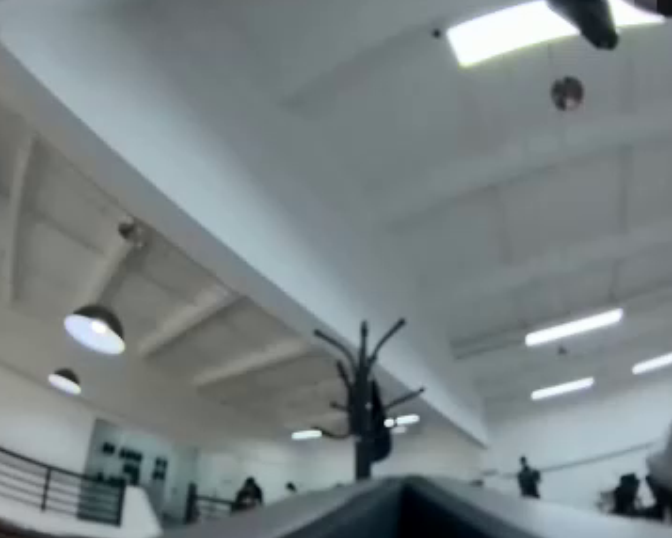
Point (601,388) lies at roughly 3.78 metres from the camera.
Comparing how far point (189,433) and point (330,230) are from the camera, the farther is point (189,433).
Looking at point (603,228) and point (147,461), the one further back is point (147,461).
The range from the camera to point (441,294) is 3.65 metres.
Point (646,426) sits 2.73 metres from the camera.
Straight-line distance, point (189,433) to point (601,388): 9.20 metres.
